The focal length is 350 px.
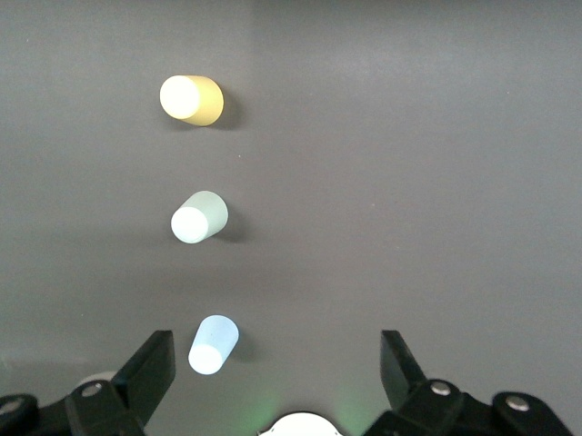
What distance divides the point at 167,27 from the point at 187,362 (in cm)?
59.1

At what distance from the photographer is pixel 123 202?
605mm

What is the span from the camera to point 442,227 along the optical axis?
58.3 cm

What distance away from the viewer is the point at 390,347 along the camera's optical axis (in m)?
0.132

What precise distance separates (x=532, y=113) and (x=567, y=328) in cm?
38.3

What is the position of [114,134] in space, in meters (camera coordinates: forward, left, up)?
(0.576, 0.296, 0.140)

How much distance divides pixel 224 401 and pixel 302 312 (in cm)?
25.8

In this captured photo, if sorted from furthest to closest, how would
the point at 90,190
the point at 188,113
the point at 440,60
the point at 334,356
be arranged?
the point at 334,356 > the point at 90,190 > the point at 440,60 > the point at 188,113

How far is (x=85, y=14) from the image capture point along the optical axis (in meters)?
0.532

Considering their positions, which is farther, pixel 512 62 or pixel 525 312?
pixel 525 312

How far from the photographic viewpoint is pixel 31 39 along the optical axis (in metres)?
0.546

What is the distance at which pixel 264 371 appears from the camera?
26.63 inches

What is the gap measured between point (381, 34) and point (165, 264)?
51.8 cm

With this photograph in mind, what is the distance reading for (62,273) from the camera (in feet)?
2.124

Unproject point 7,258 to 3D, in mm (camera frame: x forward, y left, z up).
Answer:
(645, 529, -72)

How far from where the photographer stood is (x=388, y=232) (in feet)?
1.938

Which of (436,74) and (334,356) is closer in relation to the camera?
(436,74)

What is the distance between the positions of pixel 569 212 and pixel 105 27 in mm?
788

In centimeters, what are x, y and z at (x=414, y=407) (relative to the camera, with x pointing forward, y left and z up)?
(9.7, -3.3, -5.2)

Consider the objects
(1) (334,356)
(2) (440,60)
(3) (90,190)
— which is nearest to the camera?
(2) (440,60)

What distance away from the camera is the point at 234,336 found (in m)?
0.639

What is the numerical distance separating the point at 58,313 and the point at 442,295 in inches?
28.18
